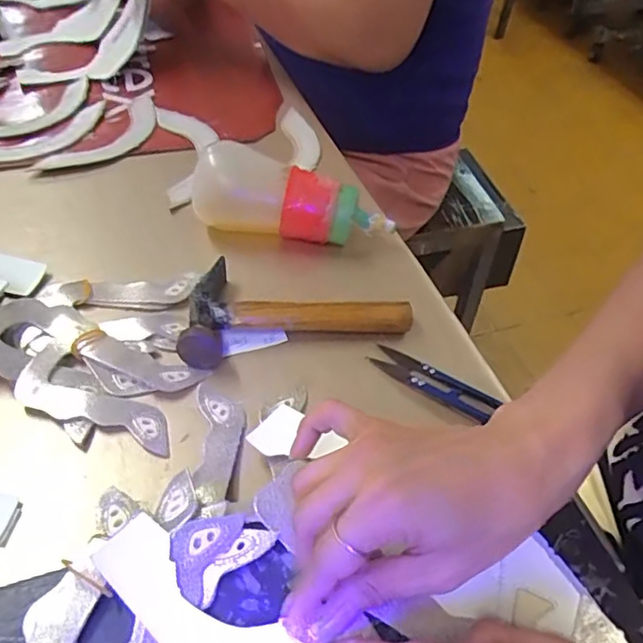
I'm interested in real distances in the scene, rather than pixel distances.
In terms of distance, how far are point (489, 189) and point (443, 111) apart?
26.3 cm

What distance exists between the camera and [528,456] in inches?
10.07

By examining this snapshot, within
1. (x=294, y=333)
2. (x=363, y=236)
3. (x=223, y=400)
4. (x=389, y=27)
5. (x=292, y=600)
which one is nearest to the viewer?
(x=292, y=600)

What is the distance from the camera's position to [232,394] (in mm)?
383

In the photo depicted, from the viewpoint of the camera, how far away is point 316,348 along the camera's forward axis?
1.370ft

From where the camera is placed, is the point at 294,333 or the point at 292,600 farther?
the point at 294,333

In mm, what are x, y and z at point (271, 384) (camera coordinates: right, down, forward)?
(-34, 42, 394)

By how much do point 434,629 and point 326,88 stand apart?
0.58 m

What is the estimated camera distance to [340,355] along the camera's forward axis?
414 mm

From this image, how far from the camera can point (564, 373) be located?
30.6 centimetres

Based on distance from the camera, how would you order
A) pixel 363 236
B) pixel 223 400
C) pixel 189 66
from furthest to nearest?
pixel 189 66 → pixel 363 236 → pixel 223 400

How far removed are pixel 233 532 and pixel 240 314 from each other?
0.16 metres

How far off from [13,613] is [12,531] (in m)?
0.06

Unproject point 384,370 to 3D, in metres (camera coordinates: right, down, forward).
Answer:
(0.042, 0.034, 0.405)

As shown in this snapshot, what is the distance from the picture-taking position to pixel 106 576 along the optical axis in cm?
26.4

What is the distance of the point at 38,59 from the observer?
0.69 metres

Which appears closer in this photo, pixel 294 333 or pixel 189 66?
pixel 294 333

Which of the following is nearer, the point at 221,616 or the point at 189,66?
the point at 221,616

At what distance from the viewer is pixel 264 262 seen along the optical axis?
48.5 centimetres

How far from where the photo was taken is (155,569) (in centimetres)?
26.9

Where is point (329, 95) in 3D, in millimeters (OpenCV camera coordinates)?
(8, -249, 688)

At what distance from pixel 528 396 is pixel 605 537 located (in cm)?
11.5

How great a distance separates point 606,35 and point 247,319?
2.52 meters
